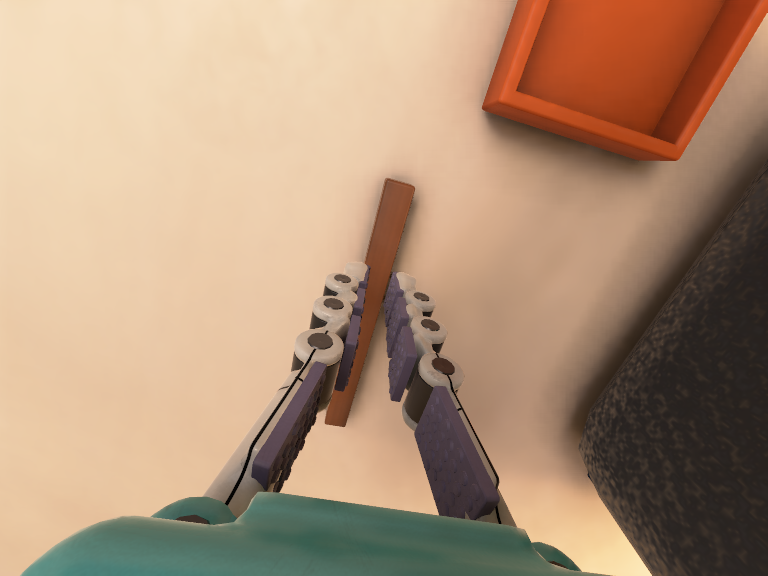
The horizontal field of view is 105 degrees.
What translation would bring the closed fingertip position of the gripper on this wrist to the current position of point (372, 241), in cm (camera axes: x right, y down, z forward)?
(-0.4, -3.9, 5.4)

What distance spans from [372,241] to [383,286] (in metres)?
0.035

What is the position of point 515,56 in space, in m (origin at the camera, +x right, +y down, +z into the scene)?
(0.069, -0.121, 0.155)

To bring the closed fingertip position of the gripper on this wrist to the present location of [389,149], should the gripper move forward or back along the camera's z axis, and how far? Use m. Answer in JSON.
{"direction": "forward", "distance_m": 0.047}

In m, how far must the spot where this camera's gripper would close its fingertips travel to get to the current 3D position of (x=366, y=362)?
0.133

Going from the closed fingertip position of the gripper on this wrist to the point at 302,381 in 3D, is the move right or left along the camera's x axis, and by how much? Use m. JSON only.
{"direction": "left", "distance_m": 0.017}

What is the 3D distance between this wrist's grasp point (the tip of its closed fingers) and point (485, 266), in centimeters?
12.1

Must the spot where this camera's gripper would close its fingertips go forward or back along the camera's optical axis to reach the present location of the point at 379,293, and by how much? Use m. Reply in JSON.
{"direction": "forward", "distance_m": 0.070}

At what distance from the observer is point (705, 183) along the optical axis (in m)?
0.214

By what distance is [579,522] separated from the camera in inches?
15.12

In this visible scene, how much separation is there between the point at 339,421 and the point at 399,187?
209 mm

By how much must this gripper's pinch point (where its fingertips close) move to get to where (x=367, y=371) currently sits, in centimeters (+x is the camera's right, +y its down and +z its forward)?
(-1.1, 7.0, 12.2)

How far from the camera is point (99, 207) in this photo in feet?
0.671

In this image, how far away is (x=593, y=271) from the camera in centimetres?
23.9

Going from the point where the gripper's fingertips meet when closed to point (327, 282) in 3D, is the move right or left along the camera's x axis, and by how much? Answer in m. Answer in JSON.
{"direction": "left", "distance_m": 0.021}

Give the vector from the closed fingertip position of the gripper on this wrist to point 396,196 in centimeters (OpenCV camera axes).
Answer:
(1.2, -6.6, 4.3)

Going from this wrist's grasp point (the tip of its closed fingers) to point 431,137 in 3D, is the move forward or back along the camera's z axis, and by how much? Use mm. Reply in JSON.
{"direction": "forward", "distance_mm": 46}

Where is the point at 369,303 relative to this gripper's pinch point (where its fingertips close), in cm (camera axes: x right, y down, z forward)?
(-0.7, 0.5, 7.3)

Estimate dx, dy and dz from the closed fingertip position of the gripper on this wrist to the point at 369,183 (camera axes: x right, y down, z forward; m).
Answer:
(-0.006, -0.079, 0.056)
